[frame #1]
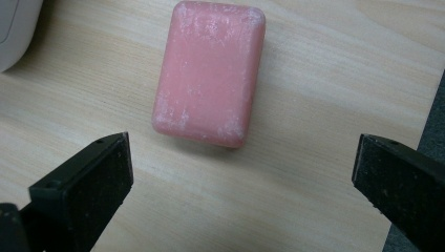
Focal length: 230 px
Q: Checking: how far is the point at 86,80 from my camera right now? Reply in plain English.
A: The depth of the point at 86,80 is 6.5 inches.
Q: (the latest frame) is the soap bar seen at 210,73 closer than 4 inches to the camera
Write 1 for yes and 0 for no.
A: 0
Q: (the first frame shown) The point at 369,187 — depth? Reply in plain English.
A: The point at 369,187 has a depth from the camera of 3.2 inches.
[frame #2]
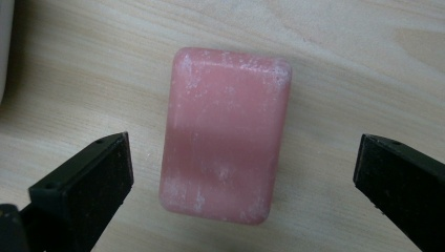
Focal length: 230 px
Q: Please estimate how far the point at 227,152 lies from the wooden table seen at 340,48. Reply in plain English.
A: The actual distance between the point at 227,152 and the wooden table seen at 340,48 is close to 3.3 inches.
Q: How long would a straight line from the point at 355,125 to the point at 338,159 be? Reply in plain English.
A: The direct distance between the point at 355,125 and the point at 338,159 works out to 0.8 inches.
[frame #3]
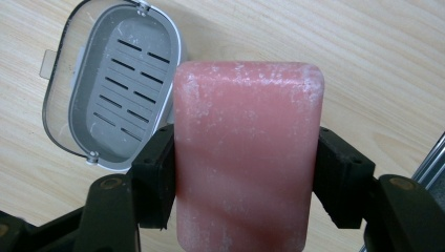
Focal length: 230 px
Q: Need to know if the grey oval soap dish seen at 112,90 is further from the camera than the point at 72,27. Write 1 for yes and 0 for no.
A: 1
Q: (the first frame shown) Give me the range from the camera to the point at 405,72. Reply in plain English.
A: The z-distance from the camera to the point at 405,72 is 5.4 inches.
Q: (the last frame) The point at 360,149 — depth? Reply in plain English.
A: The point at 360,149 appears at a camera distance of 8.9 inches.
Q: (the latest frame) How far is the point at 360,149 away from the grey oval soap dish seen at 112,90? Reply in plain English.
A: distance from the point at 360,149 to the grey oval soap dish seen at 112,90 is roughly 9.4 inches
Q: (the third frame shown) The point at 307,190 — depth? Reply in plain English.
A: From the lens, the point at 307,190 is about 3.2 inches away.
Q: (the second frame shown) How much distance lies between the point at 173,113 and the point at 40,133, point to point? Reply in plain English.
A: The vector from the point at 173,113 to the point at 40,133 has a length of 3.9 inches.
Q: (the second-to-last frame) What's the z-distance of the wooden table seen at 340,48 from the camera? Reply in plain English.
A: The estimated depth of the wooden table seen at 340,48 from the camera is 4.7 inches.
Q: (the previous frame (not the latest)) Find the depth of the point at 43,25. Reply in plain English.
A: The point at 43,25 has a depth from the camera of 5.2 inches.
